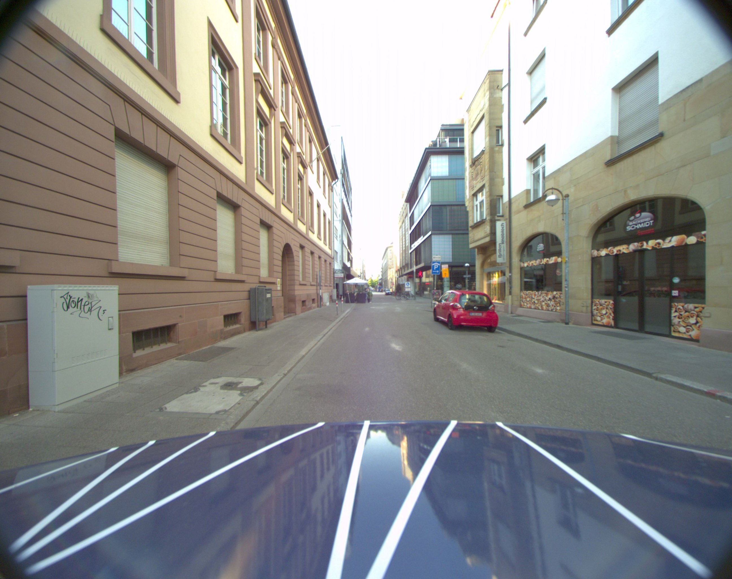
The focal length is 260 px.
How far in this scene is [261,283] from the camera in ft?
31.4

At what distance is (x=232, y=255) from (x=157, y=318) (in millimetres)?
3555

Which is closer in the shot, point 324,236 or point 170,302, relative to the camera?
point 170,302

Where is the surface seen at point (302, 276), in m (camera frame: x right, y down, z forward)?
(-4.09, -0.97, 16.15)

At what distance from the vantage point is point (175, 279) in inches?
210

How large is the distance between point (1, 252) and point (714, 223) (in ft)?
38.1

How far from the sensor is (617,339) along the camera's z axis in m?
7.22

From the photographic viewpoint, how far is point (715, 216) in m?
5.34

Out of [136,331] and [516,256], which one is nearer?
[136,331]

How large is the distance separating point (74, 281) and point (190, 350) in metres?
2.62

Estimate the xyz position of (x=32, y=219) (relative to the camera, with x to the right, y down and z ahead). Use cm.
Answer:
(-410, -89, 314)

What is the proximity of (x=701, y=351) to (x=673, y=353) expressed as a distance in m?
0.45

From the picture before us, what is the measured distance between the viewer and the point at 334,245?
28066 mm

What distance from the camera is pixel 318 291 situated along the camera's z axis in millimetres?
19891

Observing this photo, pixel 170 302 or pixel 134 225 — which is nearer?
pixel 134 225

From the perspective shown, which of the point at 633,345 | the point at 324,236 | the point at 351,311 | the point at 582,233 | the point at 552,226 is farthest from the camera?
the point at 324,236

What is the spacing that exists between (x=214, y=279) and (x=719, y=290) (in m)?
11.3

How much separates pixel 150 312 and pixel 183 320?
796 mm

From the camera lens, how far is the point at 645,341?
22.3ft

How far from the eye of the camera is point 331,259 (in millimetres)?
26749

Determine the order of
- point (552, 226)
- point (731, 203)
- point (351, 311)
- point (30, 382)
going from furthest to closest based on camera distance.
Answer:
point (351, 311) > point (552, 226) > point (731, 203) > point (30, 382)

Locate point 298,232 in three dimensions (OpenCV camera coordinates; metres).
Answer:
(-3.87, -3.37, 14.53)

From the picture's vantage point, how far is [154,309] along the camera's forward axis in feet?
16.0
